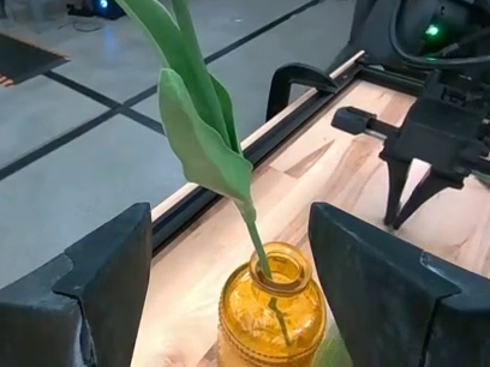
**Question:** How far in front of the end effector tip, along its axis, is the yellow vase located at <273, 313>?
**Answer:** 7.7 cm

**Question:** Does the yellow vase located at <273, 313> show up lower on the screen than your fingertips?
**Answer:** yes

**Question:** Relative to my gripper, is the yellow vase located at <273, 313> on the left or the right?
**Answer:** right

